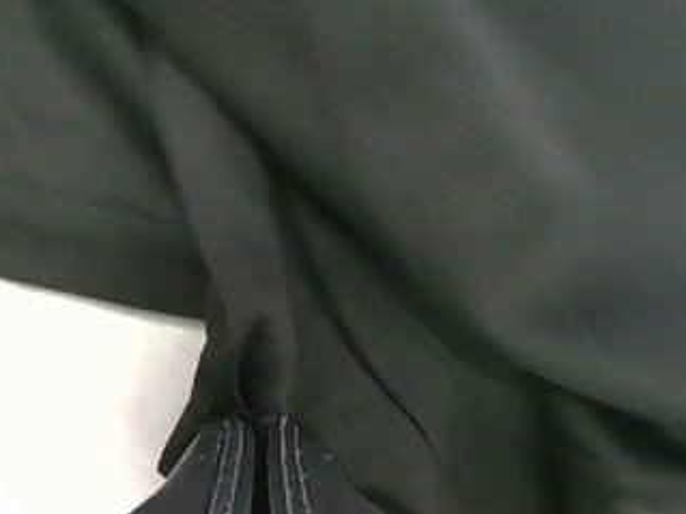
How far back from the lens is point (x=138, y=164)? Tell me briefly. The range from the camera to point (x=138, y=164) is 15cm.
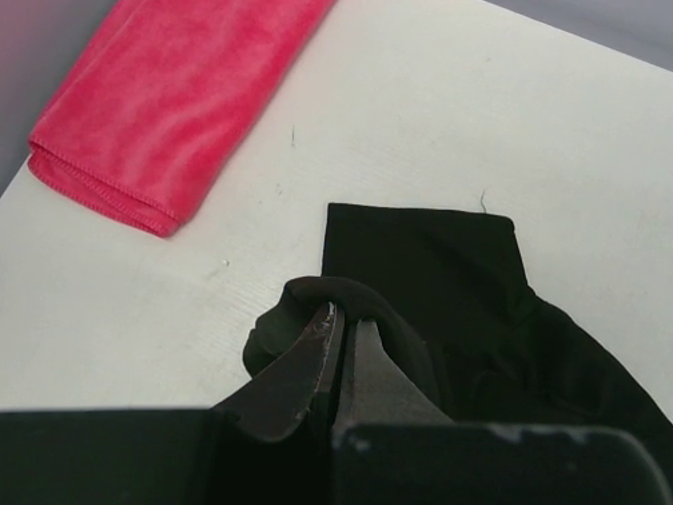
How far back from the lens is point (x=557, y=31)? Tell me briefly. The range from the camera to point (x=557, y=31) is 44cm.
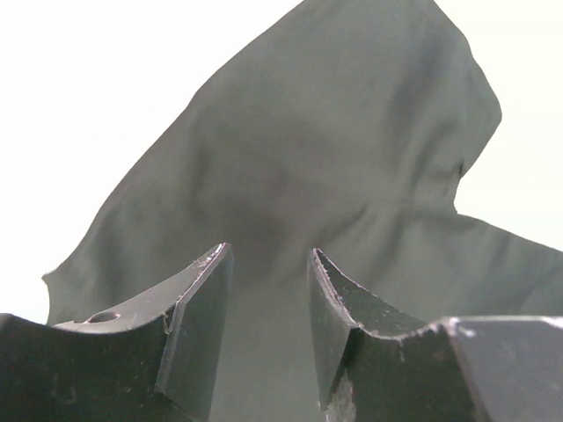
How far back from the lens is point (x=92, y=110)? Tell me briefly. The range from the camera to point (x=92, y=110) is 17cm.
